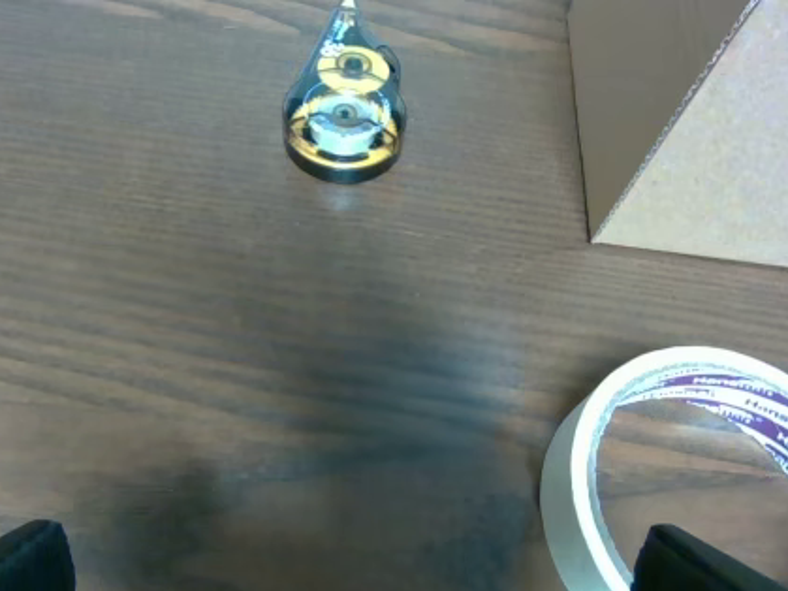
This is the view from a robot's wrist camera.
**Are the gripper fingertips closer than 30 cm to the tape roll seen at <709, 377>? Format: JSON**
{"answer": true}

